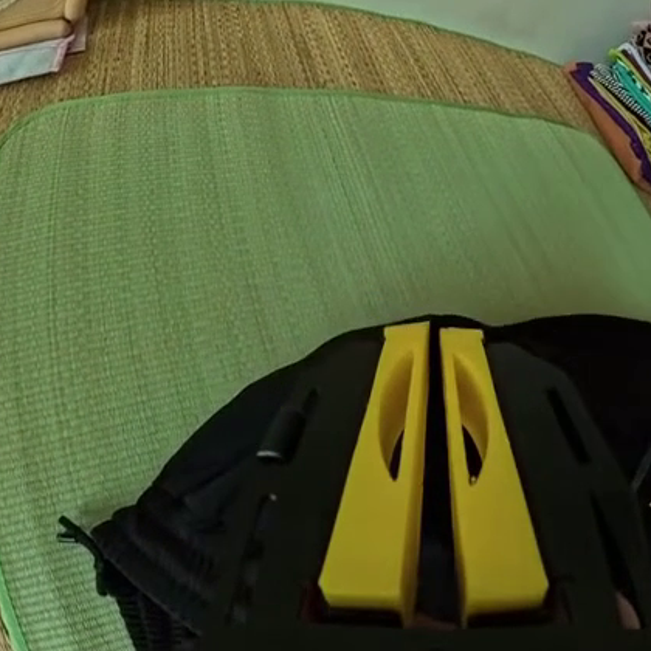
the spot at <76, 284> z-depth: 0.421 metres
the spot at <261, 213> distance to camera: 0.512 metres
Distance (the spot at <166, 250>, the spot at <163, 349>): 0.112 metres
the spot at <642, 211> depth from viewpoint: 0.781 metres
